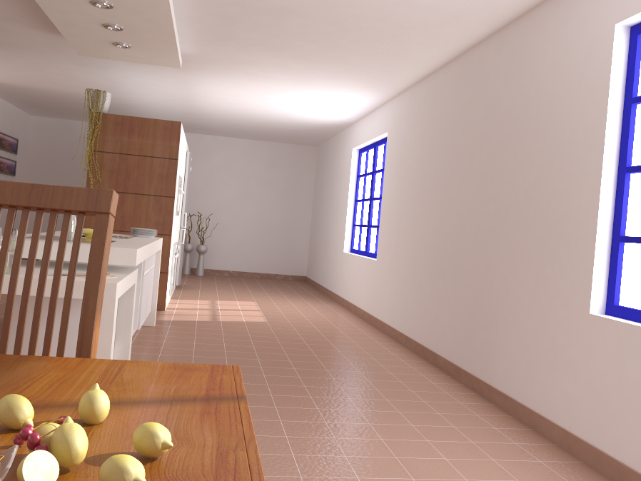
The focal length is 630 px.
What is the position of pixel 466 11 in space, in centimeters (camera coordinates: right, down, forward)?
(95, -149, 408)

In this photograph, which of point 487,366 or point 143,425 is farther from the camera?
point 487,366

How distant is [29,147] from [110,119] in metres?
5.14

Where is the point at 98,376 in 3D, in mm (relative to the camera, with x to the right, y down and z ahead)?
(-369, 225, 1051)

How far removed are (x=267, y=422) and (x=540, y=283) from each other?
5.60 feet

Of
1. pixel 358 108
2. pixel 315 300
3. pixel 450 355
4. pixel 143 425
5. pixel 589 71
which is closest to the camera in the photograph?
pixel 143 425

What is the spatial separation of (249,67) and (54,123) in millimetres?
6164

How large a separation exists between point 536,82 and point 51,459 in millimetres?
3767

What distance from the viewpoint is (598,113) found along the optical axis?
3195mm

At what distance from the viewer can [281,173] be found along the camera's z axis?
37.9 ft

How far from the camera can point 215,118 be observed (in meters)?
9.32

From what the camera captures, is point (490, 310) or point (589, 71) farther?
point (490, 310)

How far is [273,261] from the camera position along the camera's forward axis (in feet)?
38.0

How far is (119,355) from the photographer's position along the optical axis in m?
4.09

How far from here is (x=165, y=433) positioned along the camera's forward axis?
718 millimetres

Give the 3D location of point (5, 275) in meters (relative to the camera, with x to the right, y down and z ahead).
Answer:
(-1.57, 0.17, 3.14)

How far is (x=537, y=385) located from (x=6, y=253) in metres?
3.00

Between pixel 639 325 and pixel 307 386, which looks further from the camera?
pixel 307 386

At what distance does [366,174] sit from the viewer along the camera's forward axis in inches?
324

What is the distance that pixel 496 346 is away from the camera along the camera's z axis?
13.4 ft

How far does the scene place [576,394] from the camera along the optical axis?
320cm

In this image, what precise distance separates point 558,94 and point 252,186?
327 inches

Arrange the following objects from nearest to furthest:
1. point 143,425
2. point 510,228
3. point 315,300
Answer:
point 143,425 < point 510,228 < point 315,300
